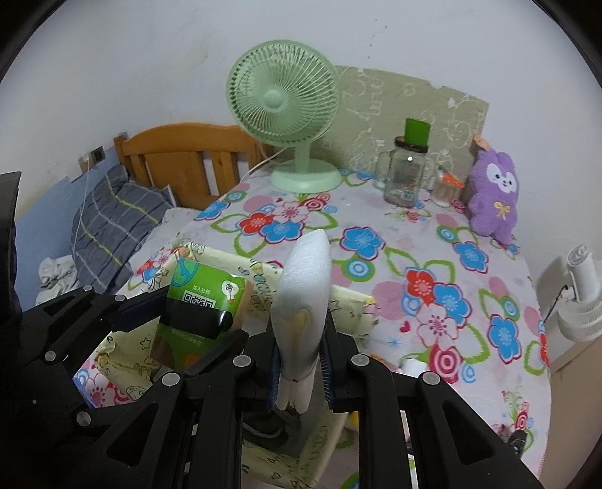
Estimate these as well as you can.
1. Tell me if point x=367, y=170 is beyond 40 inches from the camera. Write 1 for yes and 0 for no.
0
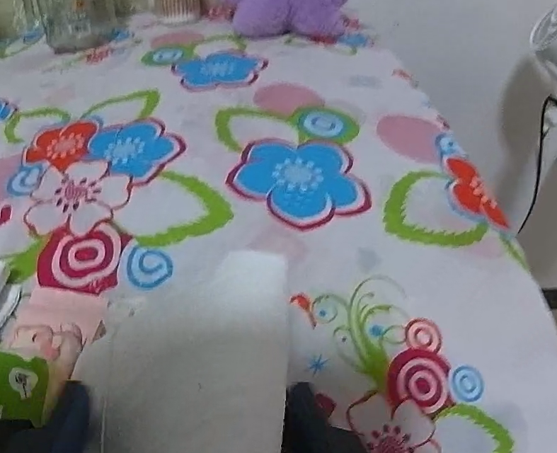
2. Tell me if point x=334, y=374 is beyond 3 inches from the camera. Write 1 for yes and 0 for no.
1
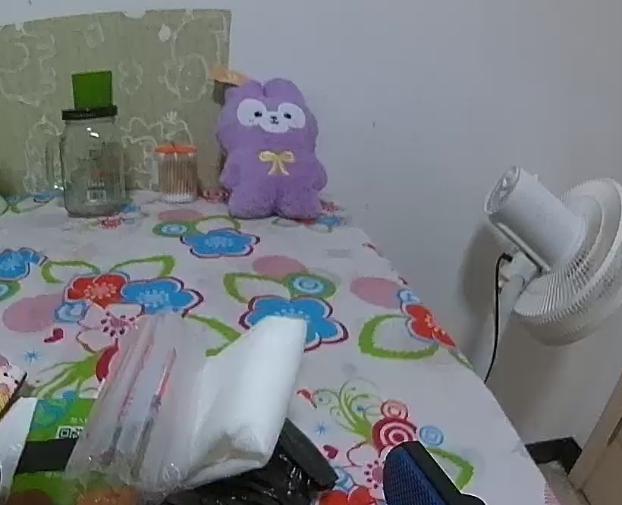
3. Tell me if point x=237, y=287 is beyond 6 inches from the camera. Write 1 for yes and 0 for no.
1
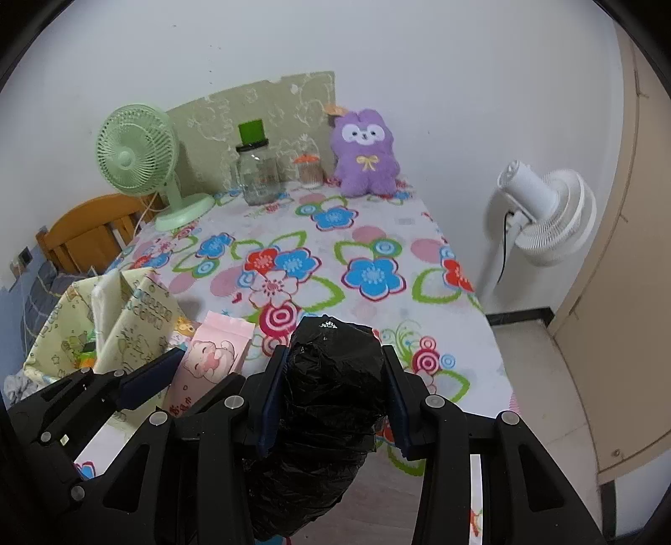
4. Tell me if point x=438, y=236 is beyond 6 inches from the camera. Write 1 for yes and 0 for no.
1
